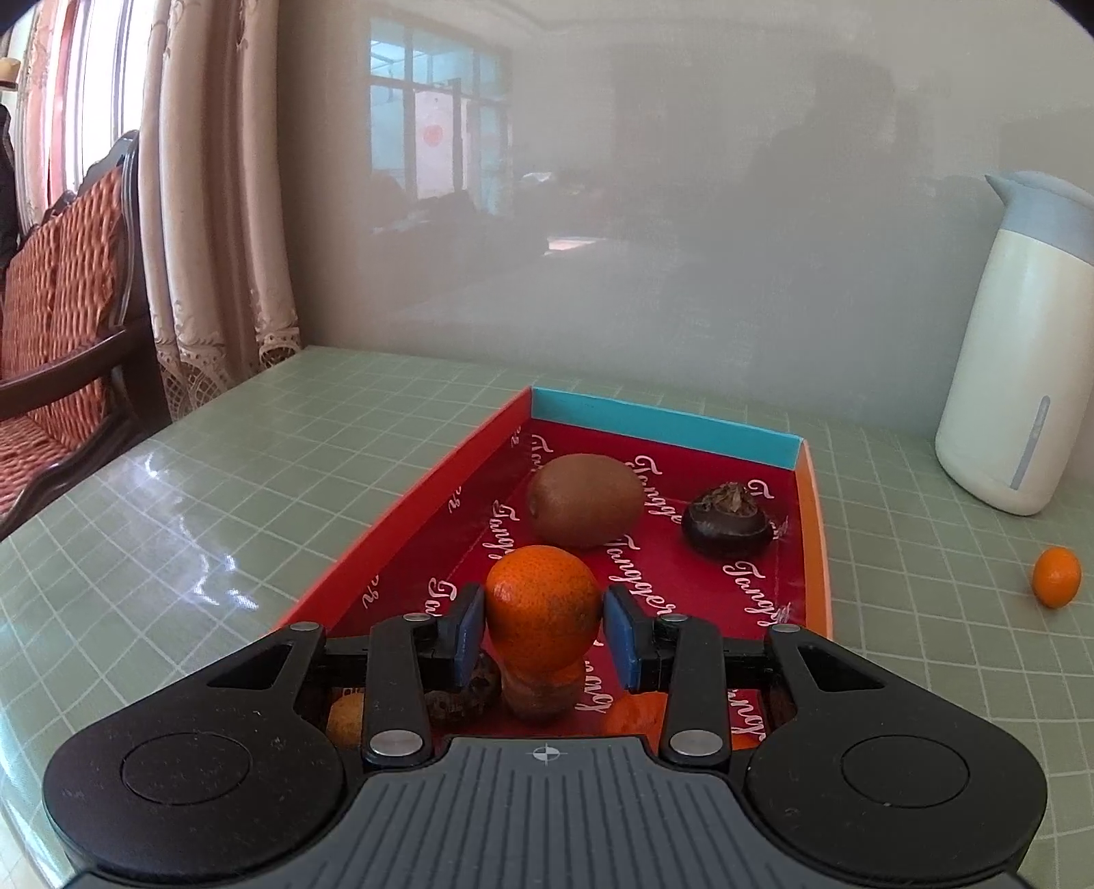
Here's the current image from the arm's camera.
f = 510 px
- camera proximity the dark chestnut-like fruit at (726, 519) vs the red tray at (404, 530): The red tray.
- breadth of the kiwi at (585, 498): 5.9 centimetres.
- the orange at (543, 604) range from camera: 13.0 centimetres.
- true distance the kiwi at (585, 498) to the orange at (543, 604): 11.6 centimetres.
